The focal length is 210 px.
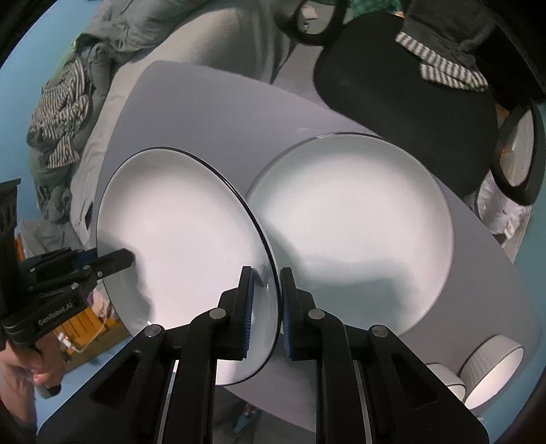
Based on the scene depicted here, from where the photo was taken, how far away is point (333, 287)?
0.17m

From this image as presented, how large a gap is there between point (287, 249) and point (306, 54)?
103.7 cm

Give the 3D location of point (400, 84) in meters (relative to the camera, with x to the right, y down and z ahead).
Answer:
(0.286, -0.290, 0.303)

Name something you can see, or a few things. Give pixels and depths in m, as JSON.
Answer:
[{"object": "stacked plates", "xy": [358, 232], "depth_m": 0.163}]

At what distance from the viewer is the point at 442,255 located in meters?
0.12

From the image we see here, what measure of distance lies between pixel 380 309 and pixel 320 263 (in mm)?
69

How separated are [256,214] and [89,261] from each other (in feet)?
0.53

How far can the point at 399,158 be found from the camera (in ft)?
0.39

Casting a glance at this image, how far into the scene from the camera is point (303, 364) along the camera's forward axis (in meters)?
0.20

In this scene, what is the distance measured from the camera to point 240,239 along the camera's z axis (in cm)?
12.8

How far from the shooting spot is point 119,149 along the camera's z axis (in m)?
0.25

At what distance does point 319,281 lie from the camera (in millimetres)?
177

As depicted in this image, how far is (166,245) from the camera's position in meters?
0.15

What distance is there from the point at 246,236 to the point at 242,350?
0.07 m

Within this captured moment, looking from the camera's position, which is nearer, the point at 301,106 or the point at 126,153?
the point at 301,106

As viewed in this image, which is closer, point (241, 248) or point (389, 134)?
point (241, 248)

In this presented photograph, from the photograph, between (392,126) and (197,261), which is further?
(392,126)

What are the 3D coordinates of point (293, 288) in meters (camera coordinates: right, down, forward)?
(0.014, 0.032, 0.096)
